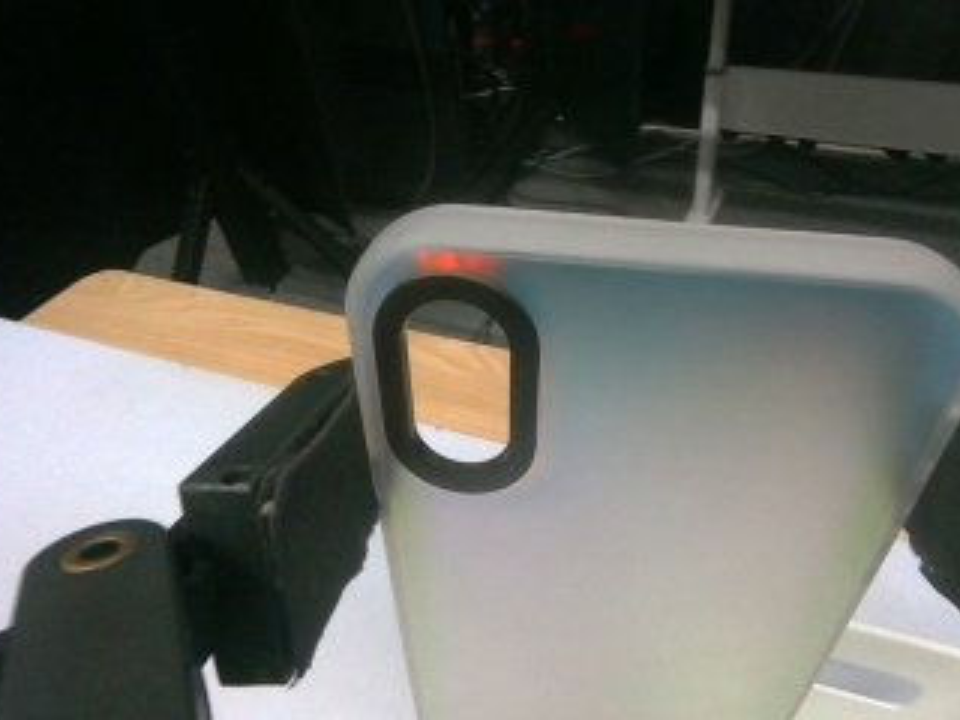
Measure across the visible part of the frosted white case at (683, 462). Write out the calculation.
Real size ≈ 6.7 cm
Edge pixels: (370, 462), (934, 462)
Apparent size = 934 − 370 = 564 px
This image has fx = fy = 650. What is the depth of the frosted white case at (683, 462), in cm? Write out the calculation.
Distance from the camera = focal length × real size / apparent size = 650 × 6.7 / 564 = 7.7 cm
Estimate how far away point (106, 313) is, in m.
0.523
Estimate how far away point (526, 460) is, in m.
0.078
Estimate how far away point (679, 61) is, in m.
1.796
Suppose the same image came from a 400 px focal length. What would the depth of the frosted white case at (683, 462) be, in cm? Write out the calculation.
Distance from the camera = focal length × real size / apparent size = 400 × 6.7 / 564 = 4.8 cm
